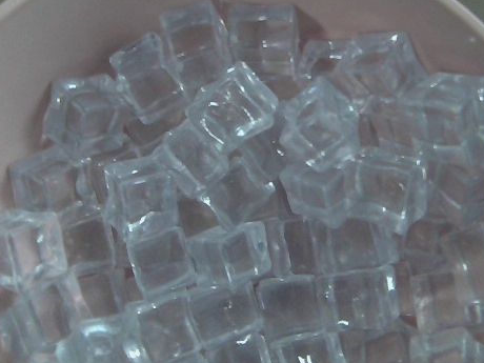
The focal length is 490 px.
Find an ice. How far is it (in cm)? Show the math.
Position in the image: (15, 246)
Edges: (7, 211), (23, 287)
Apparent size = √((23 - 7)² + (287 - 211)²) = 78 px
Real size ≈ 2.6 cm
Distance = focal length · real size / apparent size = 490 · 2.6 / 78 = 16.3 cm
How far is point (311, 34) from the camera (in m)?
0.185
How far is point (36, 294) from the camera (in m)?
0.165
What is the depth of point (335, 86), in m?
0.177
